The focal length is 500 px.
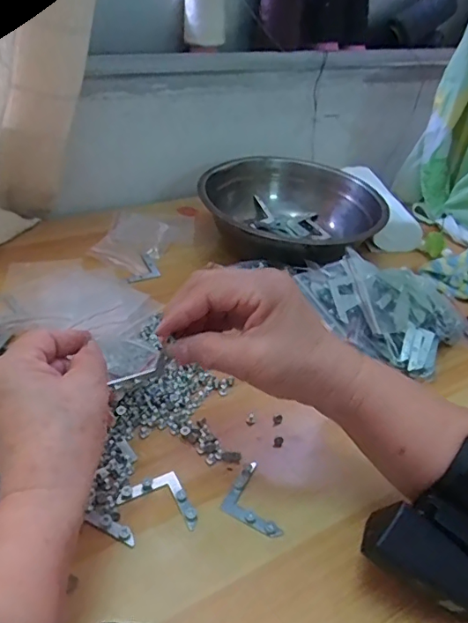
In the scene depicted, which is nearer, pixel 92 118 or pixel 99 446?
pixel 99 446

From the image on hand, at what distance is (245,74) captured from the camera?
2.171ft

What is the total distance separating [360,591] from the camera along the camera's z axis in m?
0.300

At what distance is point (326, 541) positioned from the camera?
32.5 cm

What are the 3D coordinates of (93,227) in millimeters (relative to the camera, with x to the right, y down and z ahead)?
(-170, -102, 605)

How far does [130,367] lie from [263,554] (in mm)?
172

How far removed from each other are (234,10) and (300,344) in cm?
58.5

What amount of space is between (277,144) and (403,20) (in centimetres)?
27.9

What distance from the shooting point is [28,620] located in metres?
0.200

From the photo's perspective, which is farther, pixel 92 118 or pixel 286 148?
pixel 286 148

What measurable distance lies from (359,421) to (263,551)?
0.103m

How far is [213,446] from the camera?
0.368 metres

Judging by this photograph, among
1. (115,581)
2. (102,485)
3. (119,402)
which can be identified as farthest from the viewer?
(119,402)

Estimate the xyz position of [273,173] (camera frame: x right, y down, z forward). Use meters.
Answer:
(0.052, -0.180, 0.649)

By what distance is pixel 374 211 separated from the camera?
0.594 metres

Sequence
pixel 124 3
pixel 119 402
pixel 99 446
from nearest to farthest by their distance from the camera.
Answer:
pixel 99 446, pixel 119 402, pixel 124 3

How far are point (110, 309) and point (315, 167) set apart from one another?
1.140 feet

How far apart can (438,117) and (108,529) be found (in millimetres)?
598

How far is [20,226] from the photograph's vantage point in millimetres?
574

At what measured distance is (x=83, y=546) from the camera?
30.2 centimetres

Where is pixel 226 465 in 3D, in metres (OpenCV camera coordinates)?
(-0.006, 0.109, 0.359)

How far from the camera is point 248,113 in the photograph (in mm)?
689
